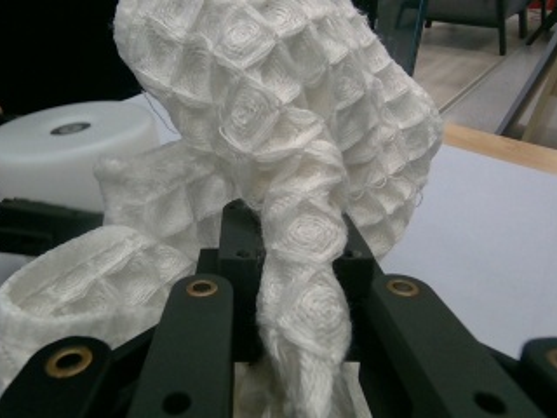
Q: What is the distance between pixel (14, 361) and pixel (307, 220), measured point to point in meters? Format: JSON
A: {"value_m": 0.074}
Q: Report the depth difference of pixel (528, 117) with respect to pixel (14, 361). [meters] Format: JSON
A: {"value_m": 1.484}
Q: Can you tell me whether pixel (550, 202) or pixel (253, 377) is closer to the camera? Format: JSON
A: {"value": "pixel (253, 377)"}
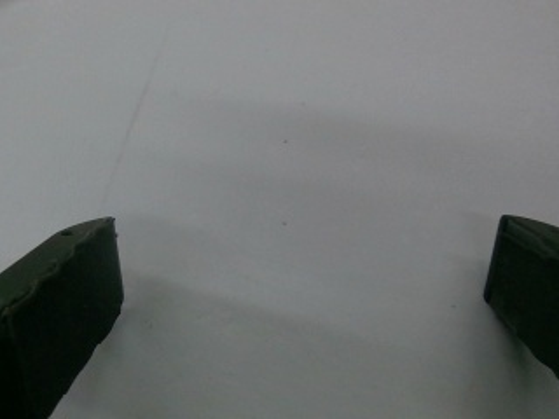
Q: What is the distance between pixel (336, 390) and pixel (163, 360), measured point to point in meters? Format: JSON
A: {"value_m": 0.049}
Q: Can you tell me whether pixel (351, 171) or pixel (163, 360) is closer to the camera? Format: JSON
A: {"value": "pixel (163, 360)"}
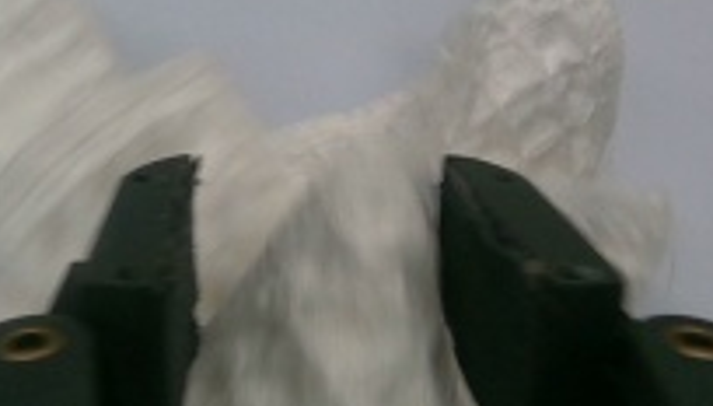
Q: What is the distance between pixel (12, 89) and pixel (648, 54), measured point to point in meters? Format: JSON
A: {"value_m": 0.181}
Q: Can you tell me whether pixel (407, 355) or pixel (648, 54) is closer to the camera? Format: JSON
A: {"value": "pixel (407, 355)"}
